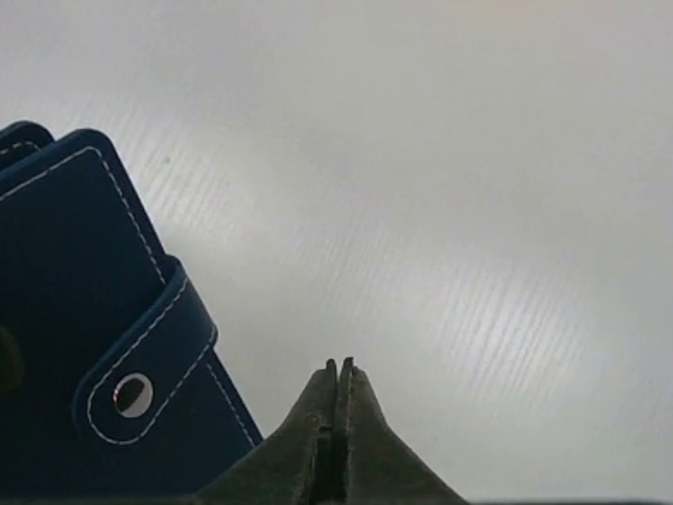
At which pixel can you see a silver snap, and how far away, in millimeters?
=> column 131, row 394, 150 mm
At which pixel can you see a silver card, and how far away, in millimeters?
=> Not in this picture.
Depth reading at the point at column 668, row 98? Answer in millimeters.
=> 401
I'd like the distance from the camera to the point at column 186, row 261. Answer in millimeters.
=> 375
